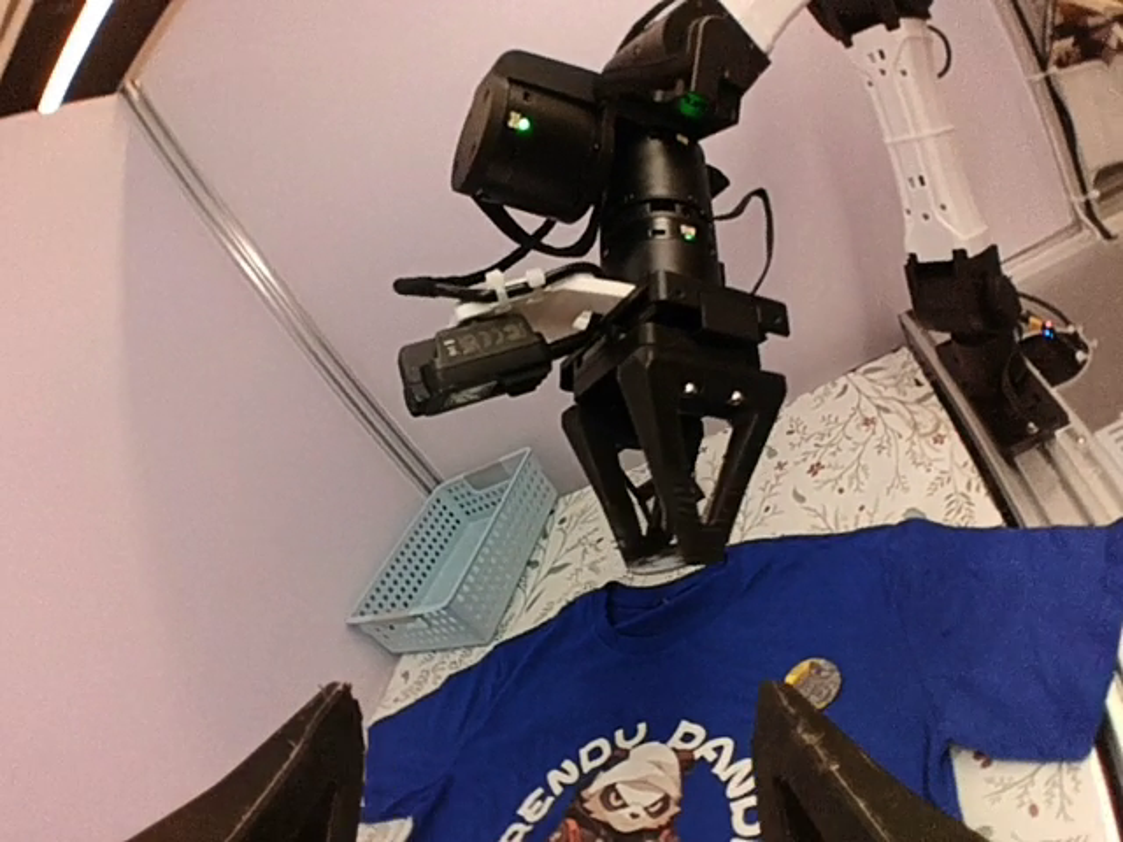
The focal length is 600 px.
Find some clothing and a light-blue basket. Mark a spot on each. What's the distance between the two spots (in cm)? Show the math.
Clothing: pixel (602, 727), depth ≈ 44.9 cm
Light-blue basket: pixel (478, 562), depth ≈ 67.1 cm
Gap in the image plane ≈ 15.6 cm
Depth gap = 67.1 - 44.9 = 22.2 cm
Total distance = √(gap in the image plane² + depth gap²) = √(15.6² + 22.2²) = 27.1 cm
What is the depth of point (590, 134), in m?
0.245
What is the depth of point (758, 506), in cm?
56.7
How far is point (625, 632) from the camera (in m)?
0.523
